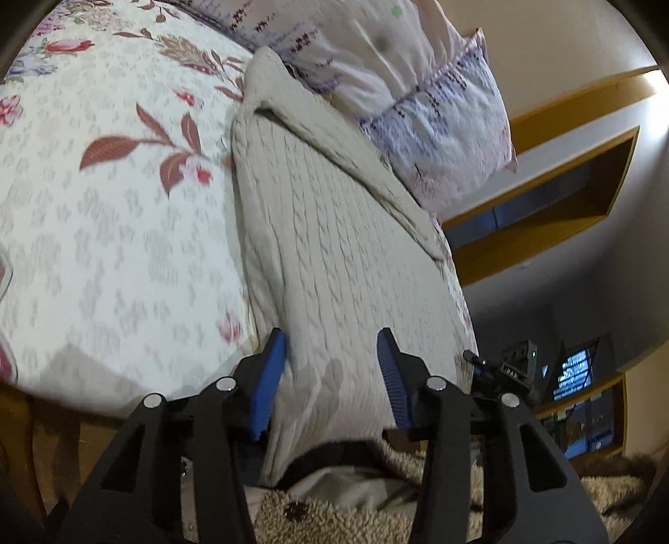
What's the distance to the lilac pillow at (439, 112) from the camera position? 0.46m
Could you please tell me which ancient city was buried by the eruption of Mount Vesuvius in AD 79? The Roman city of Pompeii was buried by that eruption.
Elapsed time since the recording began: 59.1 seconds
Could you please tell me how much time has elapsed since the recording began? 59.1 seconds
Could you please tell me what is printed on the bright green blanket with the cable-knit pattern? The cable-knit blanket is actually beige rather than bright green, and it has no print, just a knitted texture.
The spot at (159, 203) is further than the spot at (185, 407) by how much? 0.03m
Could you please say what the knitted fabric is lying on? The knitted fabric is lying on a white cloth with a floral pattern.
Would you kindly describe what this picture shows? A wide-angle, tilted view shows a dark two-fingered gripper with blue pads near the edge of a bed or similar padded surface, with fabrics and cushions on it and part of a room beyond.
